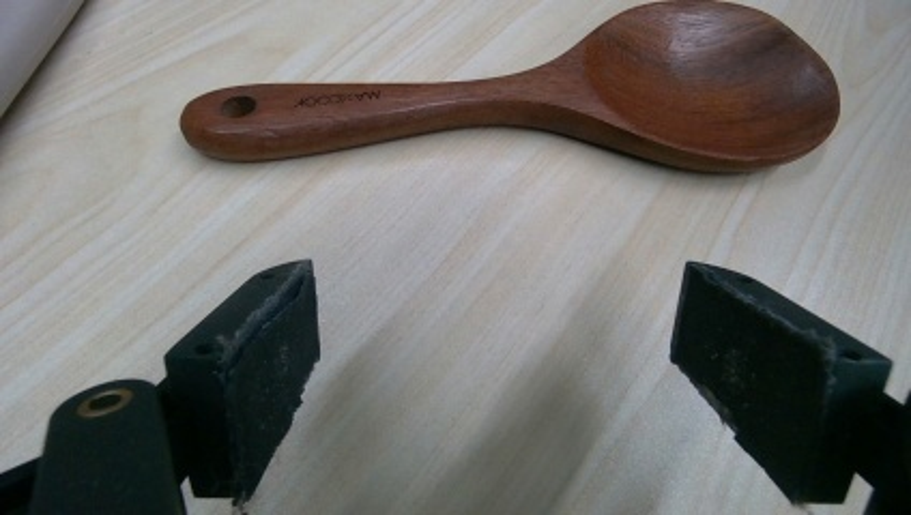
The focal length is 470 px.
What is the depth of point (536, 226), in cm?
14.1
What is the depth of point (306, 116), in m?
0.136
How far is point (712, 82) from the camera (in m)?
0.169
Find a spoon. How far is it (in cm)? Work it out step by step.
Location: (516, 97)
Edge pixels: (233, 86), (836, 86)
Size in pixels = 836 − 233 = 603 px
Physical size ≈ 19.9 cm
Distance from the camera = focal length × physical size ÷ size in pixels = 470 × 19.9 ÷ 603 = 15.5 cm
